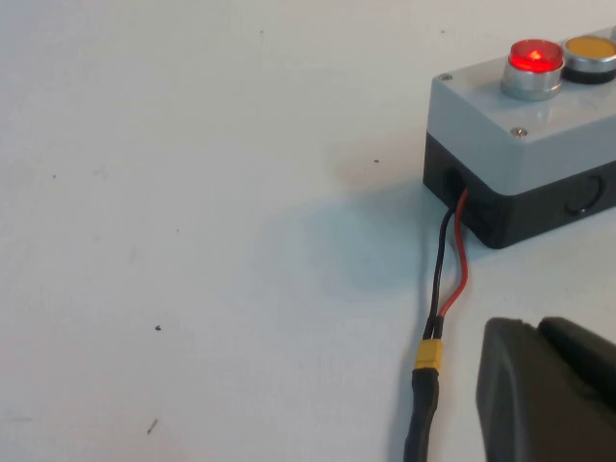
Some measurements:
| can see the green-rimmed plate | No |
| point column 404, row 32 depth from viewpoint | 19.8 inches |
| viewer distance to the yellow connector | 9.8 inches |
